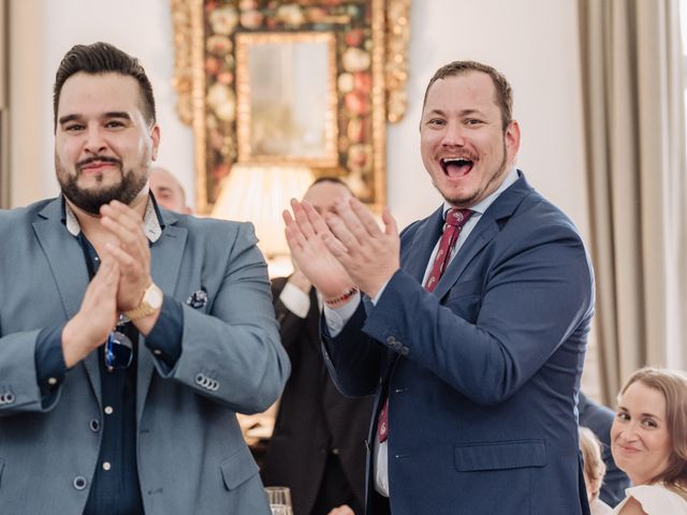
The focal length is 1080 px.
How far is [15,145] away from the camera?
521 cm

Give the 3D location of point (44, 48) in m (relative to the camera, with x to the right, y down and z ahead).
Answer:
(-1.47, -1.02, 5.28)

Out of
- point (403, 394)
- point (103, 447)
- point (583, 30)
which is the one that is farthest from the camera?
point (583, 30)

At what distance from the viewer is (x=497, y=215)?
220 cm

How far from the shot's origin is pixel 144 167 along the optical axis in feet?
6.29

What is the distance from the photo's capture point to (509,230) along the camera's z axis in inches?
83.9

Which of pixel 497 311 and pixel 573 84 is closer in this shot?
pixel 497 311

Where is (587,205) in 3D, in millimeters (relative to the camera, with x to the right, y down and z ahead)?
(1115, -238, 4914)

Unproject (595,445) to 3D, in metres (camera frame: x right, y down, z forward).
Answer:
(0.73, 0.55, 3.12)

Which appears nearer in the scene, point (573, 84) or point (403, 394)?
point (403, 394)

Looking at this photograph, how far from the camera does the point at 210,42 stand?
515cm

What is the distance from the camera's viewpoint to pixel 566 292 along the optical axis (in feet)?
6.71

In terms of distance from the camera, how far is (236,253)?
197cm

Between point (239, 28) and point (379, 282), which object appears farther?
point (239, 28)

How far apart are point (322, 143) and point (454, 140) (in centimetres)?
287

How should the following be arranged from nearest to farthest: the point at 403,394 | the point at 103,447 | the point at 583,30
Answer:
1. the point at 103,447
2. the point at 403,394
3. the point at 583,30

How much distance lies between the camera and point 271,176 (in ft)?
14.8

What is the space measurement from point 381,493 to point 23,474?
0.80 metres

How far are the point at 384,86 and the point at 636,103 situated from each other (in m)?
1.16

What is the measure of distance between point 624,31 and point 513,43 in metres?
0.54

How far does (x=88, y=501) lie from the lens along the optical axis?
1.74 m

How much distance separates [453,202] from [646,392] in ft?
3.55

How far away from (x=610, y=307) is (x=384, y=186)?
3.83 feet
